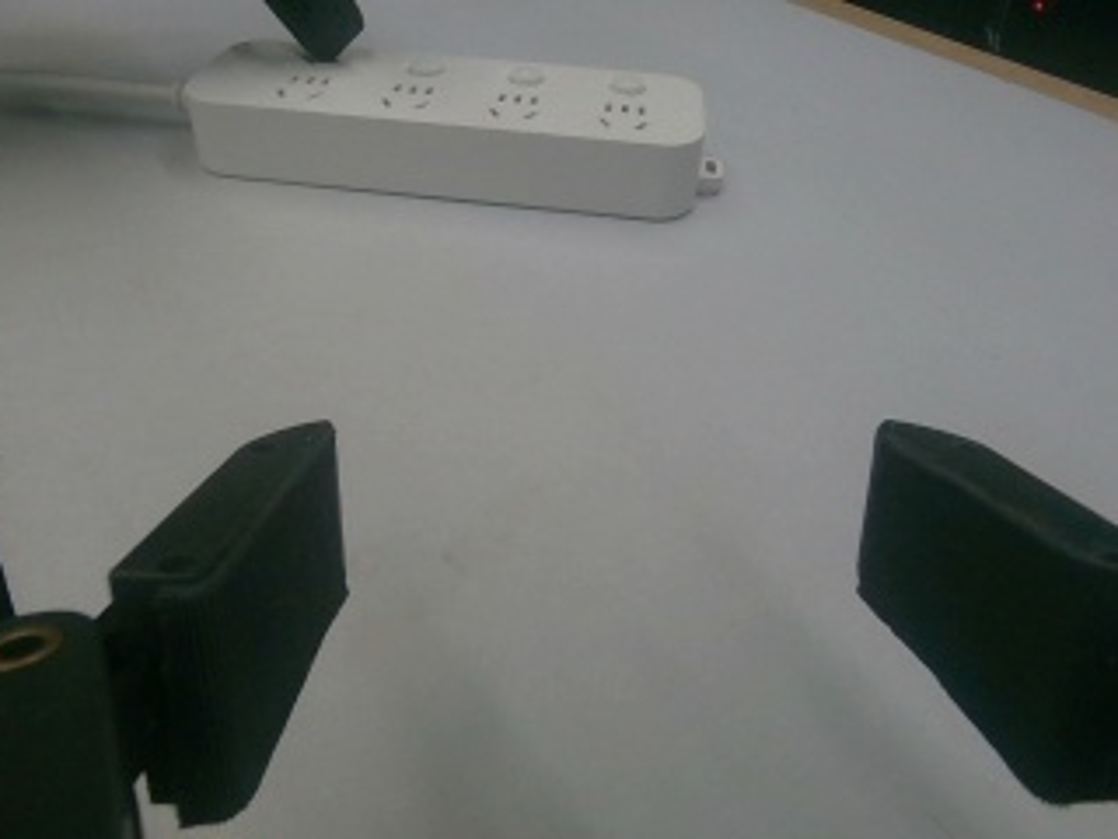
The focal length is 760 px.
(1) Compute the real length of the power strip seen at [455, 113].
[A] 12 cm
[B] 20 cm
Solution: [B] 20 cm
(2) What's the range from the camera to the power strip seen at [455, 113]?
[A] 53 cm
[B] 29 cm
[C] 15 cm
Solution: [B] 29 cm
